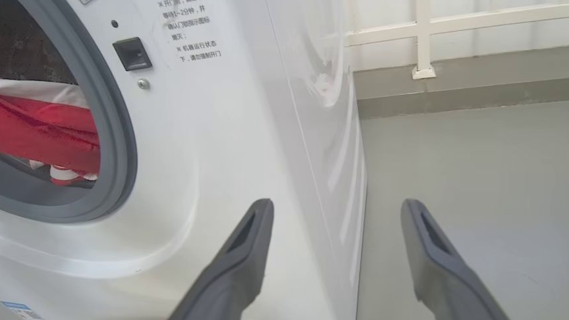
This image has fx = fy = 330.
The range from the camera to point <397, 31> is 90 centimeters.
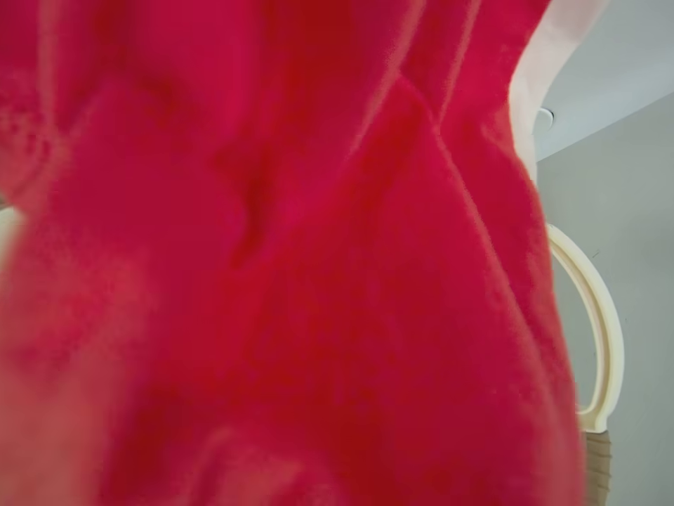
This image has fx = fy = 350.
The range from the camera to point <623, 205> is 42 centimeters.
